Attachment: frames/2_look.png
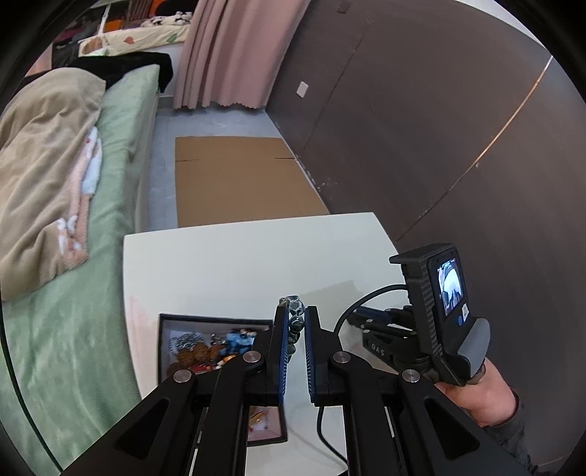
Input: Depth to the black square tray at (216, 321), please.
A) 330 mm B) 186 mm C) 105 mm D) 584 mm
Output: B)
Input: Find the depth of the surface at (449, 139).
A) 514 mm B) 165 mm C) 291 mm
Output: A)
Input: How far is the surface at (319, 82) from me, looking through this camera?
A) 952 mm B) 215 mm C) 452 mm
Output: A)
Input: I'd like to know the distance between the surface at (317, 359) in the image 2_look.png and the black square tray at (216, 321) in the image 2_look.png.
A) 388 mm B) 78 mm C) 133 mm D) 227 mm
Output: C)
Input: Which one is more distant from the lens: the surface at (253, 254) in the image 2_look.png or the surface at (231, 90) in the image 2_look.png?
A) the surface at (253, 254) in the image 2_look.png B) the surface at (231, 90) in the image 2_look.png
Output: B)
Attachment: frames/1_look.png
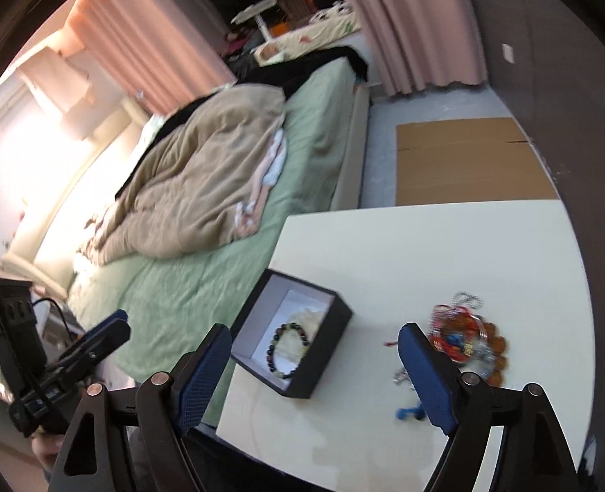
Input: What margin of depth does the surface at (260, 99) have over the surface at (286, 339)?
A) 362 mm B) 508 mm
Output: A)
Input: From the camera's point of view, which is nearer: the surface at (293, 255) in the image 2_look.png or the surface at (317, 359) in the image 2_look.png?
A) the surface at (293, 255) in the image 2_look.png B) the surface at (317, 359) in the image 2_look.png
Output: B)
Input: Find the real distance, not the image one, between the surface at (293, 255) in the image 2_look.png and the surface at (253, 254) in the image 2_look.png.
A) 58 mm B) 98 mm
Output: A)
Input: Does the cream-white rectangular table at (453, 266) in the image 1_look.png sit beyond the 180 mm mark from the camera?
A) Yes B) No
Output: A)
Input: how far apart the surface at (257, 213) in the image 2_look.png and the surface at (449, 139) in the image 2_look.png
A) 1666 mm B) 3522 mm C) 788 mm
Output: C)
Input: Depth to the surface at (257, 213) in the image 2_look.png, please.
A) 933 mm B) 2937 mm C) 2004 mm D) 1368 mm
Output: A)
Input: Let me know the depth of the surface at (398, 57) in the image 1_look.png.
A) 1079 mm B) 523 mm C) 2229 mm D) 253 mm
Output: A)
